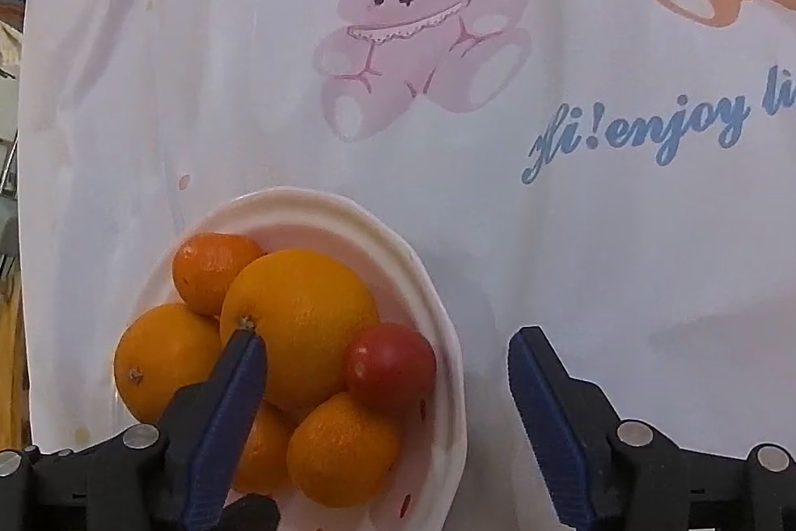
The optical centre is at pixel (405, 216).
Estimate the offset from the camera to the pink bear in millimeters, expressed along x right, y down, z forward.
(12, -82, 230)

